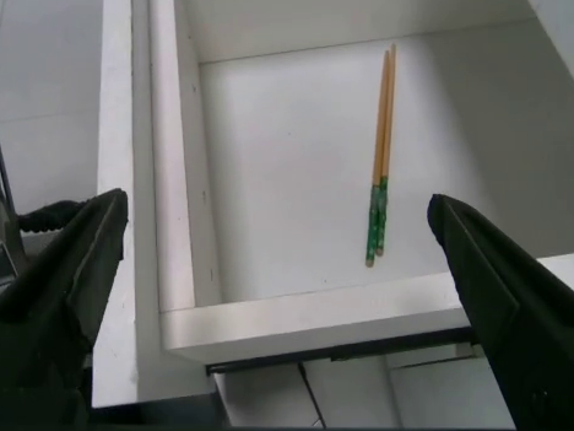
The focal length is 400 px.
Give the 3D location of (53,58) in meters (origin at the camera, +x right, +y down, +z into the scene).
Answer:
(-0.602, -0.405, 0.975)

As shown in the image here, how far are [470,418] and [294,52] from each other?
0.376 m

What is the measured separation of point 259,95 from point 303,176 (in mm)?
104

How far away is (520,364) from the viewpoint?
0.282ft

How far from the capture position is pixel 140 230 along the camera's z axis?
0.635 feet

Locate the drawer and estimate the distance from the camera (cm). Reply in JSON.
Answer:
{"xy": [174, 178], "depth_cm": 23.5}

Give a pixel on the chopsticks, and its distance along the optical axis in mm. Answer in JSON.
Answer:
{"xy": [382, 178], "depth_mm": 381}

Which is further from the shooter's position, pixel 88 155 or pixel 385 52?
pixel 88 155

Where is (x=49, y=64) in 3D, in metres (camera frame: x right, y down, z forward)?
(-0.606, -0.386, 0.966)

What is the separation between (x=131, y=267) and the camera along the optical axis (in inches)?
6.97

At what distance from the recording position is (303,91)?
0.420 metres

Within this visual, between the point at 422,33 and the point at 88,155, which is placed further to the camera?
the point at 88,155

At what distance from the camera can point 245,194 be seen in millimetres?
373

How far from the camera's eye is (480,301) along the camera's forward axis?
0.099m

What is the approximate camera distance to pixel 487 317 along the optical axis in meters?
0.096

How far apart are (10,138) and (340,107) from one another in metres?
0.855

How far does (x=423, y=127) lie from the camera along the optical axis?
40.6 centimetres

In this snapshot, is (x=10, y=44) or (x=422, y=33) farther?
(x=10, y=44)

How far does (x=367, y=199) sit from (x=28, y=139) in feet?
2.834
